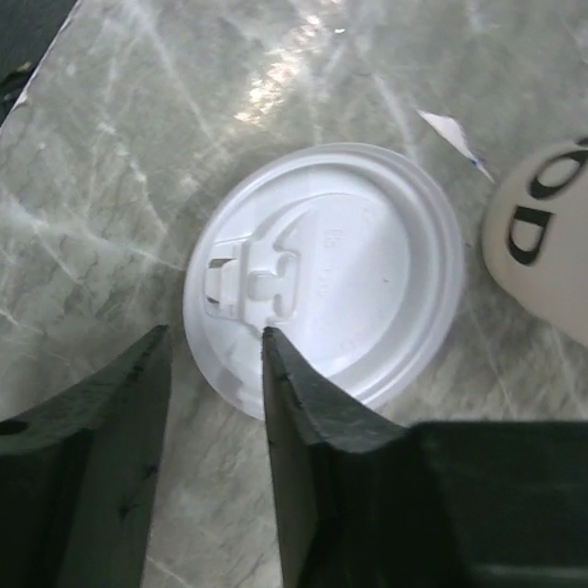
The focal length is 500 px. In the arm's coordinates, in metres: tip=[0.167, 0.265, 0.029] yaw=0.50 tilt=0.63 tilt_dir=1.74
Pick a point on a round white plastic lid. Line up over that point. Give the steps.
Round white plastic lid: pixel (332, 249)
Going straight down, the gripper lands at: (205, 321)
Offset right in the picture ≈ 0.044 m
Offset up in the picture ≈ 0.022 m
Picture right, in the arm's axes = (cos(yaw), sin(yaw)) = (cos(0.50), sin(0.50)) = (0.878, 0.479)
Picture up, in the arm's axes = (-sin(yaw), cos(yaw)) = (-0.479, 0.878)
Move = offset right × picture right + offset up × picture up = 0.044 × (0.878, 0.479) + 0.022 × (-0.479, 0.878) = (0.028, 0.040) m
New position = tip + move = (0.167, 0.265) + (0.028, 0.040) = (0.195, 0.305) m
Length of the move = √(0.028² + 0.040²) = 0.049 m
Lined up before the move (within 0.02 m)? 0.049 ≥ 0.02, so no
